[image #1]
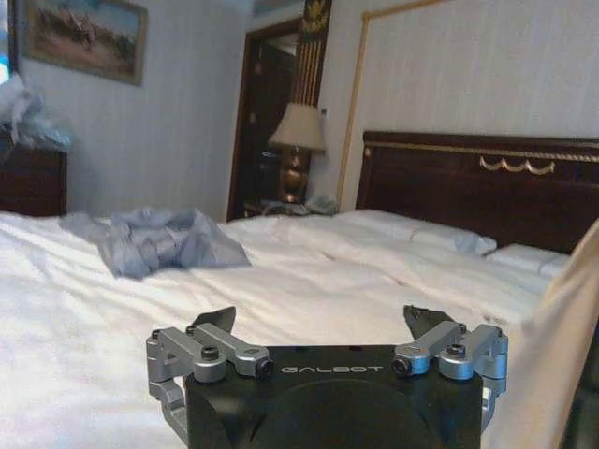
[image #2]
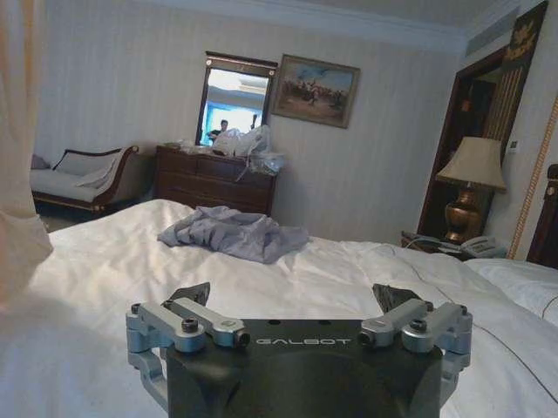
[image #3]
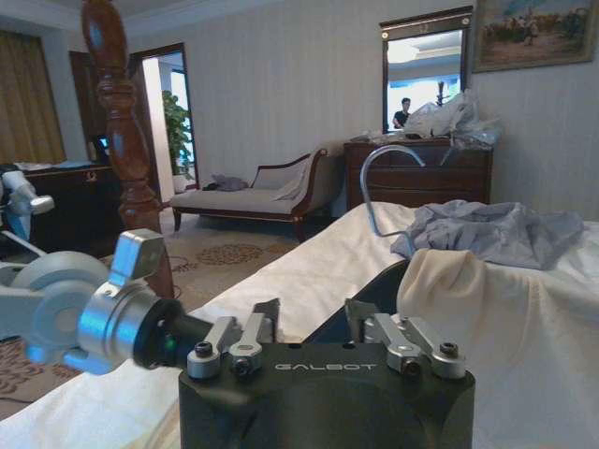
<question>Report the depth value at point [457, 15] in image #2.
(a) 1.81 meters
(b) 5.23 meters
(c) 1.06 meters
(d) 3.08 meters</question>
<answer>d</answer>
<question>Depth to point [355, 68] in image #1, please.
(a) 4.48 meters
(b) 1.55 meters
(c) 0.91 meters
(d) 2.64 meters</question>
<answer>d</answer>
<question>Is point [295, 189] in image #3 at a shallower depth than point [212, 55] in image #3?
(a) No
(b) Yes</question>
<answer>b</answer>
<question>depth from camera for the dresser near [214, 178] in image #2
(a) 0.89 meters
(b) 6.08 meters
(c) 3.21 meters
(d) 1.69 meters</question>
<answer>c</answer>
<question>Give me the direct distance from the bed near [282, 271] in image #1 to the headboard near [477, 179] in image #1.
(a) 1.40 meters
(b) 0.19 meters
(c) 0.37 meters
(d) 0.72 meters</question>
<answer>a</answer>
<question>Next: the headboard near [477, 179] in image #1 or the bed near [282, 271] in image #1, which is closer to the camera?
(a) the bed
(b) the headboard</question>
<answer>a</answer>
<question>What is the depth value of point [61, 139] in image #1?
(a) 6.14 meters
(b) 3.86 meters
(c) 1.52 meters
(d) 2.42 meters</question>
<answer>d</answer>
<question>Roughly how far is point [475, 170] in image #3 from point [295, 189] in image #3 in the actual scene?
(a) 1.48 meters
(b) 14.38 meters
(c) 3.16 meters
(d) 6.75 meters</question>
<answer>a</answer>
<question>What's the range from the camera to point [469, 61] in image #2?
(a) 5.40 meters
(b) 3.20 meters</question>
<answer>b</answer>
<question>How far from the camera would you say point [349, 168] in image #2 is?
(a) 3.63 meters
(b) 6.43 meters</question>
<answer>a</answer>
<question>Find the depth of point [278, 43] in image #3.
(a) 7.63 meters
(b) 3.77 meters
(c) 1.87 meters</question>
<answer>b</answer>
